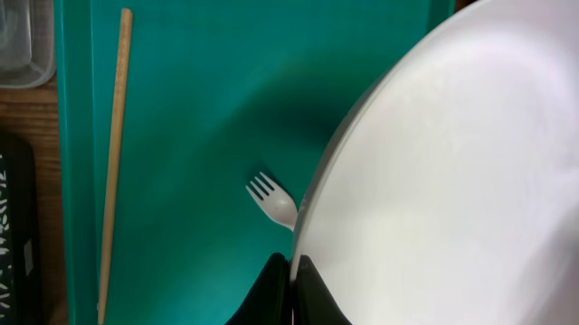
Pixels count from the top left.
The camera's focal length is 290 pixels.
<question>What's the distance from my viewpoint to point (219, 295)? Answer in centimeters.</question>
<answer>26.0</answer>
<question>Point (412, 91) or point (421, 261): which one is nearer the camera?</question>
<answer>point (412, 91)</answer>
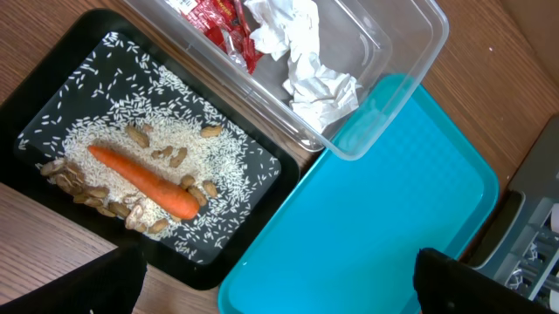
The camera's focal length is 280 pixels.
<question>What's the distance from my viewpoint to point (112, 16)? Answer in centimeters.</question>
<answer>28.2</answer>
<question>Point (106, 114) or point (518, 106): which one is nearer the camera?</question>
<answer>point (106, 114)</answer>
